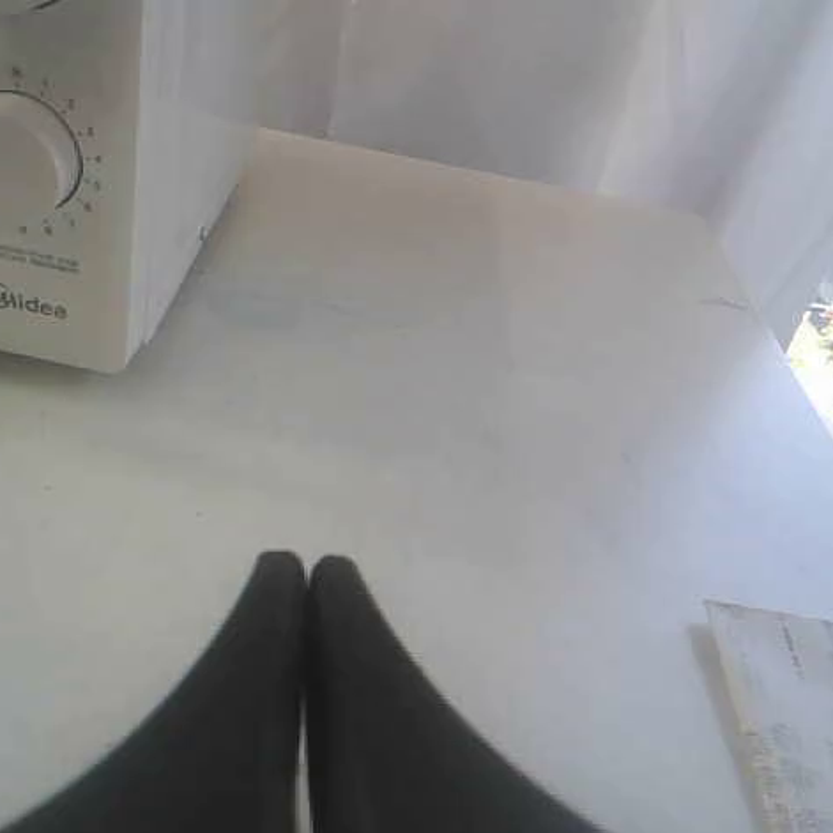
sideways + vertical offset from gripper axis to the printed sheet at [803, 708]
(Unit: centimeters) 18.0 right / 14.6 down
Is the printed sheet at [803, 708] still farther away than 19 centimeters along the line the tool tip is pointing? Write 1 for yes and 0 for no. 0
